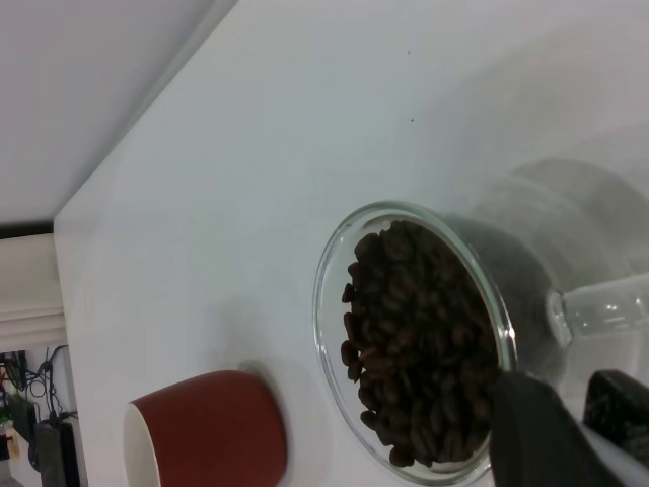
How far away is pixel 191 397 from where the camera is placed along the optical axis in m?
0.39

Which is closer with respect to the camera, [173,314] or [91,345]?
[173,314]

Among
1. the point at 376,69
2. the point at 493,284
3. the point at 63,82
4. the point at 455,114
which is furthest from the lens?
the point at 63,82

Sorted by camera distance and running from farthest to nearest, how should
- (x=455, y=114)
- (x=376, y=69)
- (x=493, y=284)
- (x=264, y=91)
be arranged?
(x=264, y=91), (x=376, y=69), (x=455, y=114), (x=493, y=284)

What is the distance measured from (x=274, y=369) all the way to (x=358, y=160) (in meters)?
0.17

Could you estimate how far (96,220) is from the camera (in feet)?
2.41

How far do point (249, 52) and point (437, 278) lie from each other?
26.8 centimetres

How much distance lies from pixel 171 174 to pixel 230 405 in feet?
0.73

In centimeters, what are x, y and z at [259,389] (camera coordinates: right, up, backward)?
(-4.0, -9.3, -41.2)

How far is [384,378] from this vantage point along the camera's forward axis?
19.3cm

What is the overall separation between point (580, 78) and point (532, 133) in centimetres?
2.5

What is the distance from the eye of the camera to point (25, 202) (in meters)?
0.82

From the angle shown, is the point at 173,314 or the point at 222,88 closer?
the point at 222,88

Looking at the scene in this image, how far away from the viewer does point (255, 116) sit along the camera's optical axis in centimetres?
39.8

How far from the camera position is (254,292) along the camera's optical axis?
42.3 cm

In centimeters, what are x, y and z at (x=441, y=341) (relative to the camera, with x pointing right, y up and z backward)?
(3.5, -2.6, -17.5)

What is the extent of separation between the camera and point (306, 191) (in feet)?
1.17

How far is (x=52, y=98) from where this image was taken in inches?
21.13

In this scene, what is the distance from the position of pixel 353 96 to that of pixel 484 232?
10.7 centimetres

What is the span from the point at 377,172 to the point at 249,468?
7.88 inches

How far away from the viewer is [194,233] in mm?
497

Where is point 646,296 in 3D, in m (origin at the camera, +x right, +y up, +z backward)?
(0.101, -0.015, -0.193)

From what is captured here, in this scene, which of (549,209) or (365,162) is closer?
(549,209)
